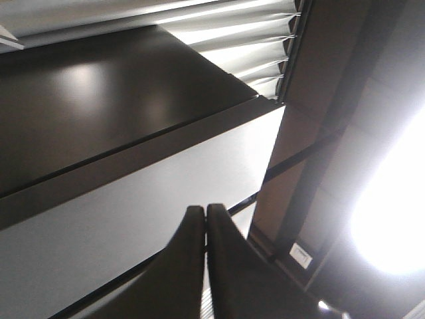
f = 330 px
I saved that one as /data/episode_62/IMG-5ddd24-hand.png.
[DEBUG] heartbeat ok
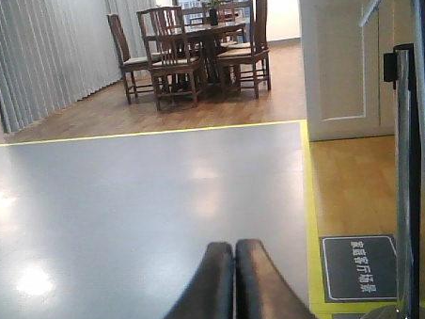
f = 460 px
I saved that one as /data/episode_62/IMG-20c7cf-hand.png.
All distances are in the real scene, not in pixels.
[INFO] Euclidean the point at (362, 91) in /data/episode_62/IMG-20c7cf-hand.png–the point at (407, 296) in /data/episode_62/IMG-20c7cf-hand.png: 205.1 cm
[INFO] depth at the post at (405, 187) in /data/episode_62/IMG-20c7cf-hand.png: 111.8 cm
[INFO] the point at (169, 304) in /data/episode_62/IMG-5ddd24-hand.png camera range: 6.1 cm
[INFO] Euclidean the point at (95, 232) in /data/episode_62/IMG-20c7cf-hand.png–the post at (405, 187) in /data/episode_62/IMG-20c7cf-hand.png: 153.0 cm
